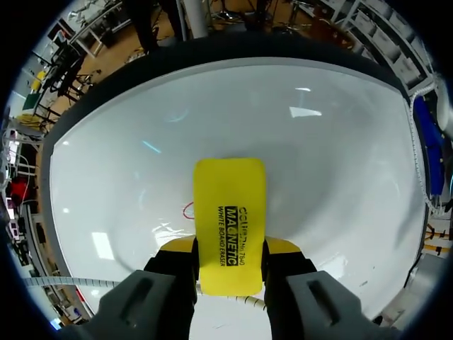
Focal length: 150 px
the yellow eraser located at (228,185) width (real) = 5 cm
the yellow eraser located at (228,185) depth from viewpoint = 10 cm
